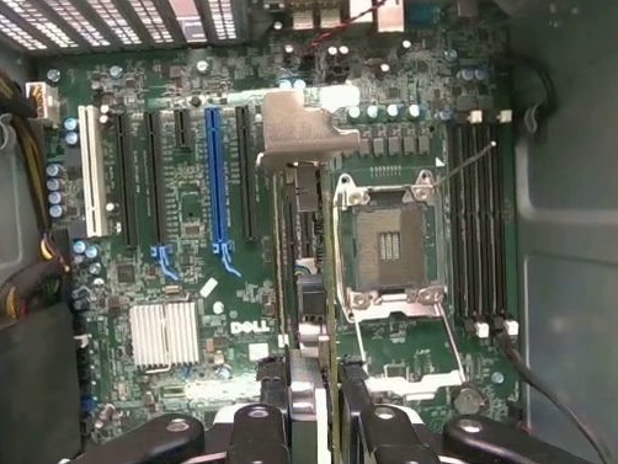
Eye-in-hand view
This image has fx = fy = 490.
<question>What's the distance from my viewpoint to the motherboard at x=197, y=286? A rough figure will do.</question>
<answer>33 cm.</answer>
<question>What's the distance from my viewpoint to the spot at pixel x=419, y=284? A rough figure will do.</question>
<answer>34 cm.</answer>
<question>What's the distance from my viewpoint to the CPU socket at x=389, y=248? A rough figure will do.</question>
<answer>34 cm.</answer>
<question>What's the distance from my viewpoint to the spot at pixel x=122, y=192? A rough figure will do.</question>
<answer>31 cm.</answer>
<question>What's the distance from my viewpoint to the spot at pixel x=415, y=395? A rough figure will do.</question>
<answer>29 cm.</answer>
